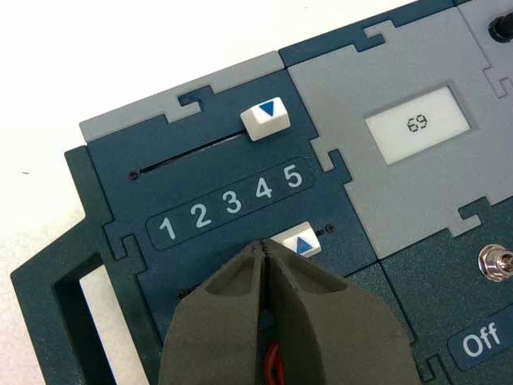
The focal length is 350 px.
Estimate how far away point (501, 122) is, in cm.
17.0
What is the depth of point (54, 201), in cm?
23.3
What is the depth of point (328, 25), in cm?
27.0
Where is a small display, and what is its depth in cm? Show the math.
Pixel: (426, 120)
Edges: (408, 101), (427, 147)
Apparent size = √((427 - 408)² + (147 - 101)²) = 50 px
Real size ≈ 2.4 cm
Depth = focal length × real size / apparent size = 350 × 2.4 / 50 = 16.8 cm
